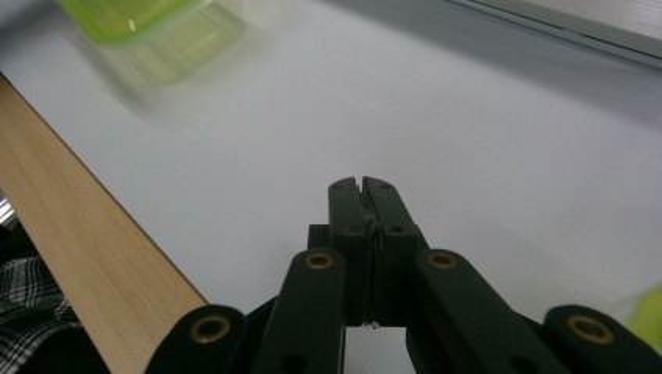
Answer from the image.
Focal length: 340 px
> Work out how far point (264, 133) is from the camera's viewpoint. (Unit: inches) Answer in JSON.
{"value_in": 8.4}
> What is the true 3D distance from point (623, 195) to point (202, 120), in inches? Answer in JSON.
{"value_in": 9.4}
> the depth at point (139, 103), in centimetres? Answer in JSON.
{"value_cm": 24.6}
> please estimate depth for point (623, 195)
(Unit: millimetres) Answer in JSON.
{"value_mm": 158}
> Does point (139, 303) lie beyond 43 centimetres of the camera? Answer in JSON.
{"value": false}
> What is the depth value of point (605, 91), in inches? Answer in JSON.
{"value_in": 7.3}
